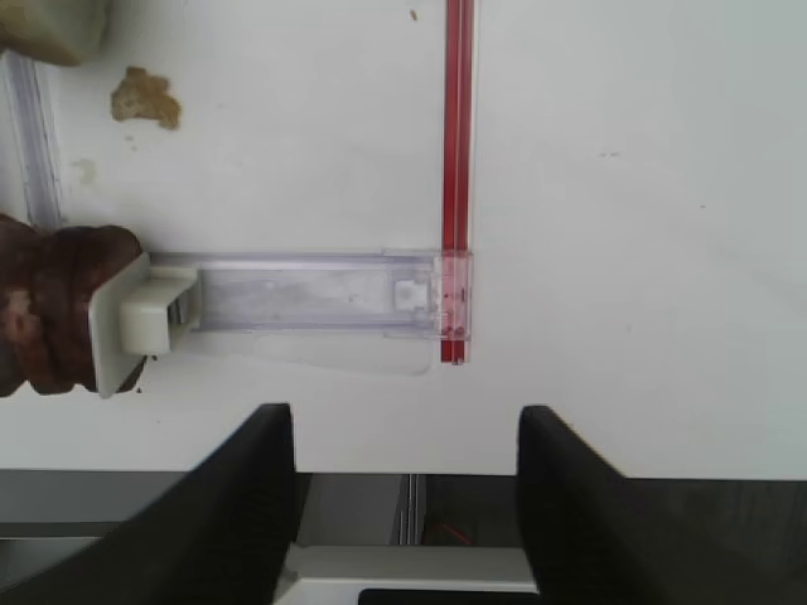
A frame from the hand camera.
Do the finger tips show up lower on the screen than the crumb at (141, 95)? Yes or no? Yes.
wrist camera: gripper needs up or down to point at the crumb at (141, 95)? Up.
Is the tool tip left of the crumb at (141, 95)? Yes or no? No.
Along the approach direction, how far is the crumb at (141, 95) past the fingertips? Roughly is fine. Approx. 15 centimeters.
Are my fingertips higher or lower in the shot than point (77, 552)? Higher.
